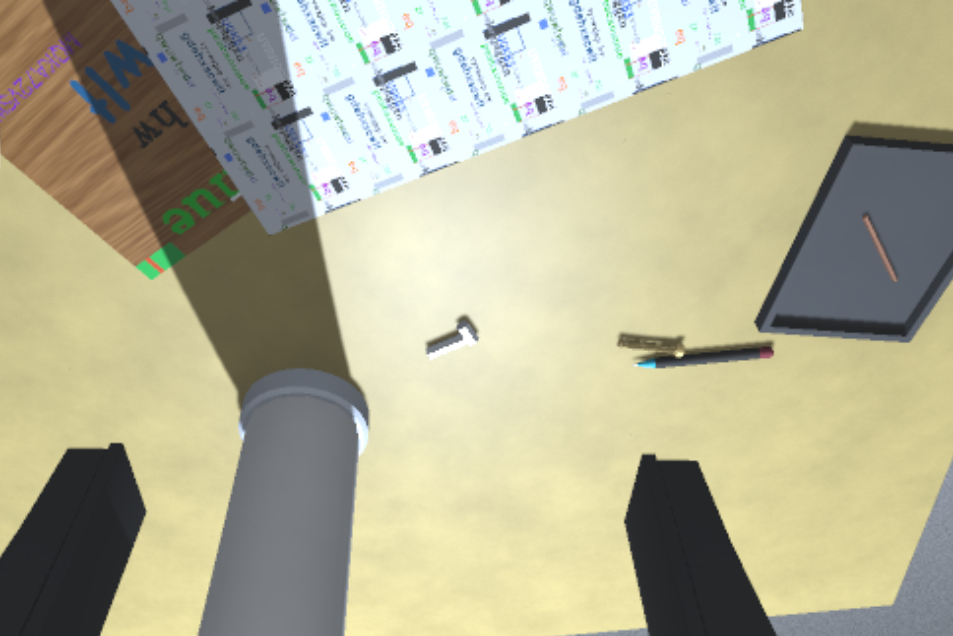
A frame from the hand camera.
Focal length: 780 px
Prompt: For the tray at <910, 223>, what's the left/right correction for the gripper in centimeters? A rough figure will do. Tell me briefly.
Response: Probably 28cm right.

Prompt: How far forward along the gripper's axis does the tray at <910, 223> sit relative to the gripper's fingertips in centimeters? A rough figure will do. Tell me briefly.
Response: Around 31cm forward.

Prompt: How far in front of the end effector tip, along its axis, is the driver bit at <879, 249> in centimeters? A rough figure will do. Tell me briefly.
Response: 31cm in the pointing direction.

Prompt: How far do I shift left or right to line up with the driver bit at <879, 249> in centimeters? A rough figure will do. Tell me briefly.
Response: About 26cm right, I think.

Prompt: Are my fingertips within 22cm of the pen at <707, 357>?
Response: No.

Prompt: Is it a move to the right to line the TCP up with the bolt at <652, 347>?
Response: Yes.

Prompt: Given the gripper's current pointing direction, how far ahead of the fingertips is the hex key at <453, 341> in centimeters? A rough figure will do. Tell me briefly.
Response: About 30cm.

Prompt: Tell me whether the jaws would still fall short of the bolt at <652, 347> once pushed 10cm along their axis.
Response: Yes.

